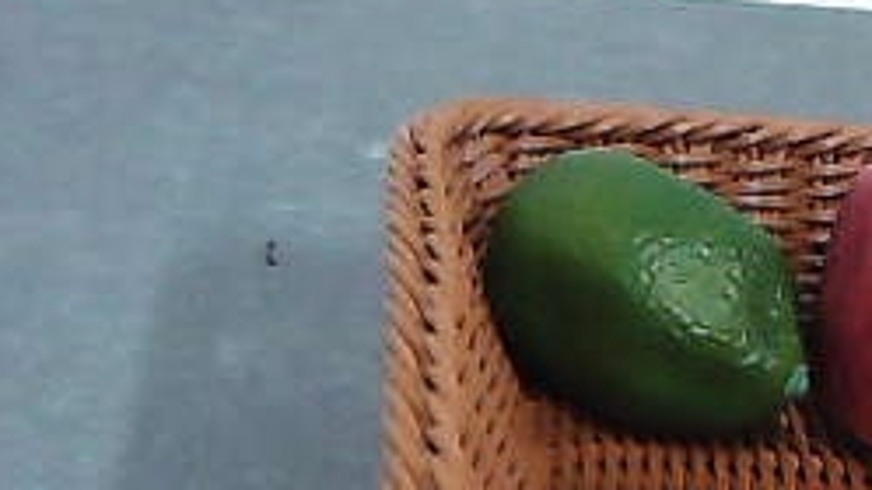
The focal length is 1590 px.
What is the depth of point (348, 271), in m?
0.45
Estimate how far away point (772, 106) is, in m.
0.61
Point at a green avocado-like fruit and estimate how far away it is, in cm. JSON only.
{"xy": [642, 302], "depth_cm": 34.8}
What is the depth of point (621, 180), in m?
0.36
